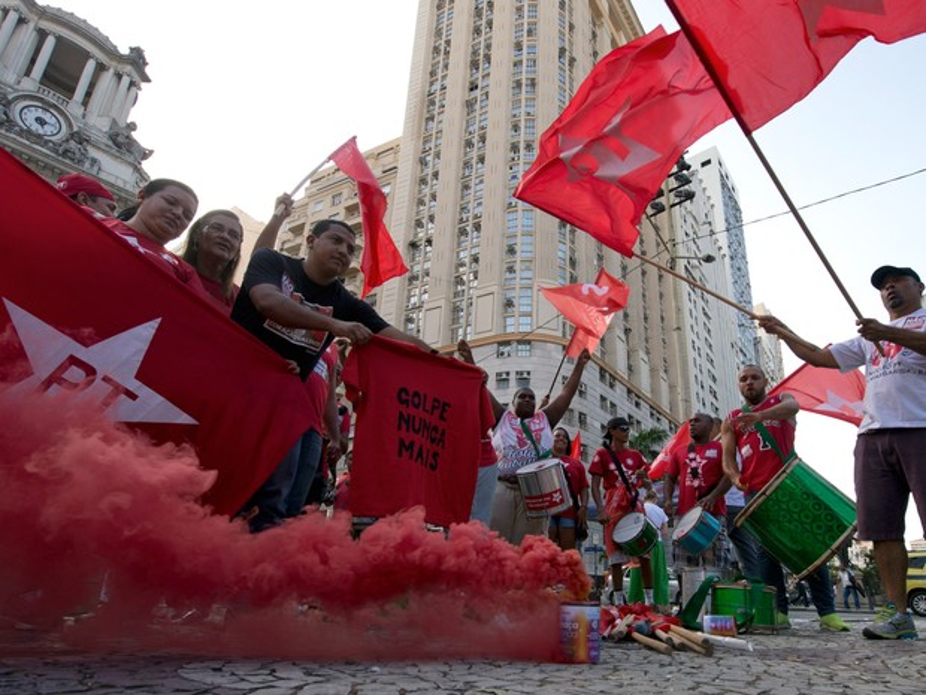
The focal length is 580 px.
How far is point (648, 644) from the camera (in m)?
2.82
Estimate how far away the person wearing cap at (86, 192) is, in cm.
350.0
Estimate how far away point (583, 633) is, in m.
2.31
